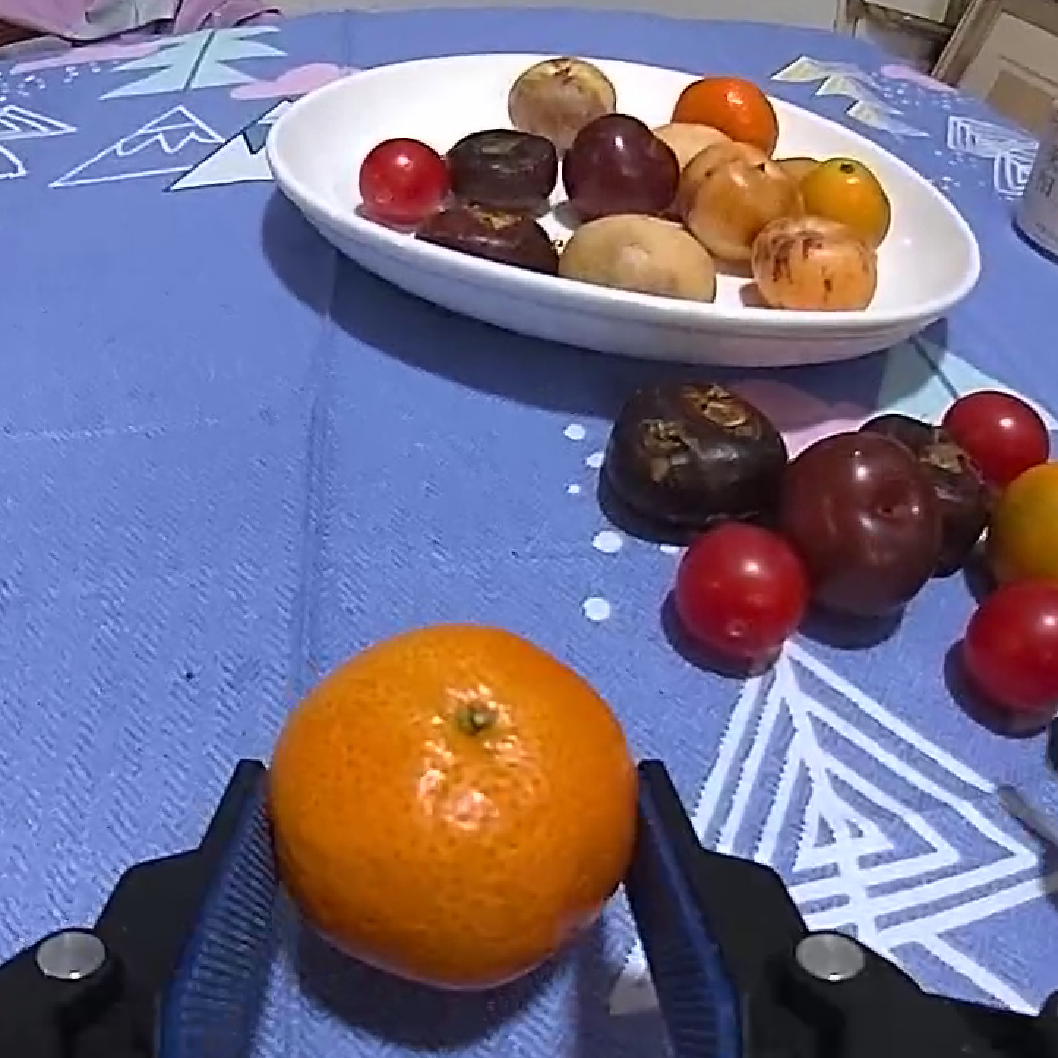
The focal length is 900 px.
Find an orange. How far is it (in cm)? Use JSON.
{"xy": [448, 790], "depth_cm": 9.6}
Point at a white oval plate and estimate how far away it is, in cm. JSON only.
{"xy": [318, 144], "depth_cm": 30.4}
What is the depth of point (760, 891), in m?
0.090
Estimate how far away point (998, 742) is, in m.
0.166
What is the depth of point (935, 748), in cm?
16.5
